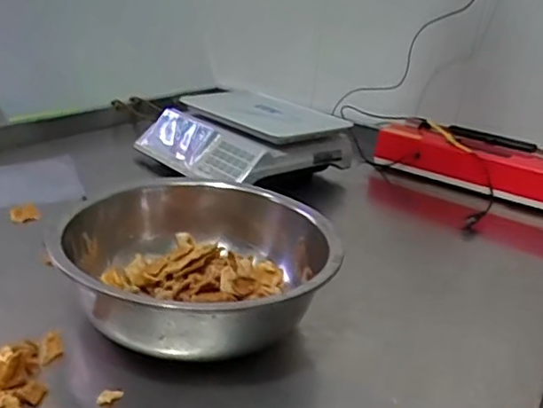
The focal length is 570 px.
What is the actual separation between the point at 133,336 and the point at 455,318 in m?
0.413

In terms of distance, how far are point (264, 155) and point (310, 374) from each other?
17.81 inches

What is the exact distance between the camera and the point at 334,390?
605 mm

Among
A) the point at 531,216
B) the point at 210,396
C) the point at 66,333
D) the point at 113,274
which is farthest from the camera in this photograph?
the point at 531,216

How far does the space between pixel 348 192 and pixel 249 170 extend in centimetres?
23.4

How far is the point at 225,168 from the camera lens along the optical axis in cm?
101.5

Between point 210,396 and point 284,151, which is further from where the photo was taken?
point 284,151

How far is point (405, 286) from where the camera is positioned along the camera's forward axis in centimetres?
80.1

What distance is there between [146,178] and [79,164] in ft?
0.432

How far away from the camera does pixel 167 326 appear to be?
0.566m

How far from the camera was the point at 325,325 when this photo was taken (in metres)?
0.704

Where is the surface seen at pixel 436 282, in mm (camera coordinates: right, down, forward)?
(239, 114, 825)

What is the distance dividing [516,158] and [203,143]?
1.888 feet

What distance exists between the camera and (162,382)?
598 mm

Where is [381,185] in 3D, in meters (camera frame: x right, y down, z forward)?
(0.226, -0.037, 1.164)

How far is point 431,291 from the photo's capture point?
2.605 ft

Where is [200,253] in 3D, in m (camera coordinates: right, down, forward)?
(-0.087, 0.060, 0.691)

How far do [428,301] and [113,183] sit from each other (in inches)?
25.04

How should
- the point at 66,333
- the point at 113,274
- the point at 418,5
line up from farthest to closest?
the point at 418,5
the point at 113,274
the point at 66,333

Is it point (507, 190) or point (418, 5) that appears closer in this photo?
point (418, 5)

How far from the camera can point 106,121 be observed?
136.1 cm

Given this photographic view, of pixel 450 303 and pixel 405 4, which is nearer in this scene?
pixel 450 303

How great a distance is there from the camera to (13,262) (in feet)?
2.460
